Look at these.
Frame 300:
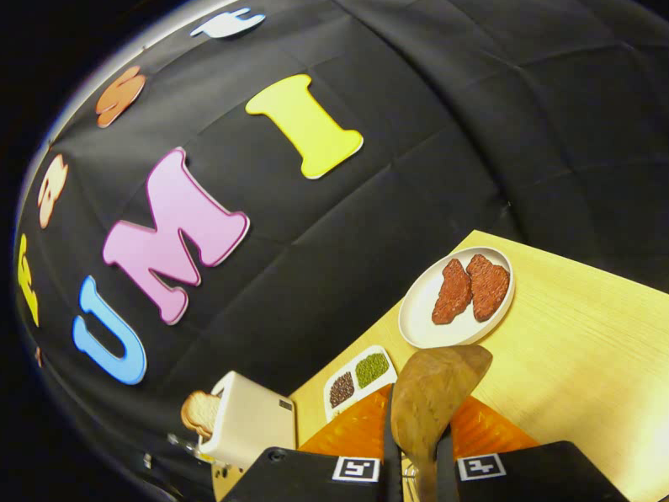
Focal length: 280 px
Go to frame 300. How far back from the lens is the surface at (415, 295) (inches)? around 18.1 inches
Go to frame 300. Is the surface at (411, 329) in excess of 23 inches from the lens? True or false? false
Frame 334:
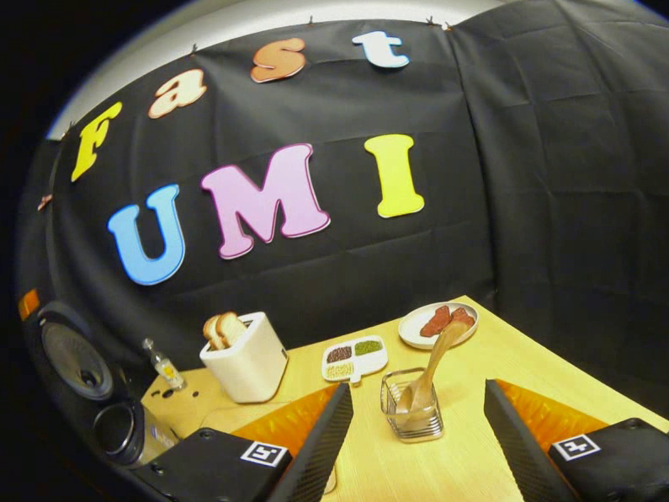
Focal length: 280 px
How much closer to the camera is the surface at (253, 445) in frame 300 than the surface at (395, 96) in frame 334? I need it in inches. 20.3 inches
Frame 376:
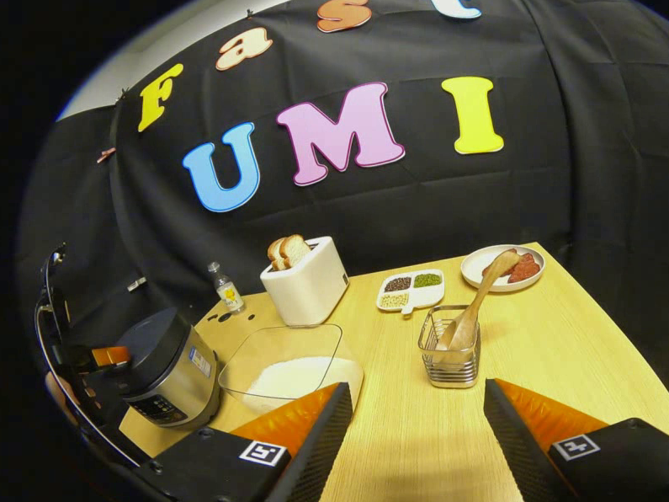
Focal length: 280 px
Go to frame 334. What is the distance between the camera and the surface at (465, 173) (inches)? around 35.9 inches
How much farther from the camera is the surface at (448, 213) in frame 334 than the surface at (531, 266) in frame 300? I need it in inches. 23.0 inches
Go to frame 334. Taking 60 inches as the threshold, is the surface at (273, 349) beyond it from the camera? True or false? false
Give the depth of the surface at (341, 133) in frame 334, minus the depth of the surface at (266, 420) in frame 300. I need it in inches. 16.1 inches
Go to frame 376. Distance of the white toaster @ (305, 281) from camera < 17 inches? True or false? false
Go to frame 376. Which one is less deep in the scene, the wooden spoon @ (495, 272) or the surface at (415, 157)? the wooden spoon @ (495, 272)
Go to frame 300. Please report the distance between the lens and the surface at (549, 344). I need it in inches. around 8.2 inches
